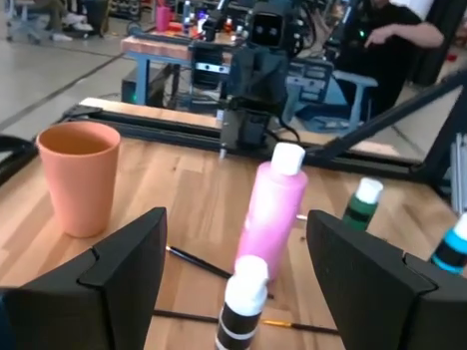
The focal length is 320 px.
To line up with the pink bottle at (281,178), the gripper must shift right.
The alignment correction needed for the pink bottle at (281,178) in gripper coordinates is 57 mm to the right and 53 mm down.
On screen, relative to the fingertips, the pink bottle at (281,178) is higher.
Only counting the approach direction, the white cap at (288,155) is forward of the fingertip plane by 190 mm.
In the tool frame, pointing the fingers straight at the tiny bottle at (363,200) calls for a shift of 181 mm to the right and 114 mm down.
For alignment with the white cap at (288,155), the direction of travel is right.
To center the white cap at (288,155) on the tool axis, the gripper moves 62 mm to the right and 31 mm down.
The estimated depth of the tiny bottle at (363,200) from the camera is 402 mm.
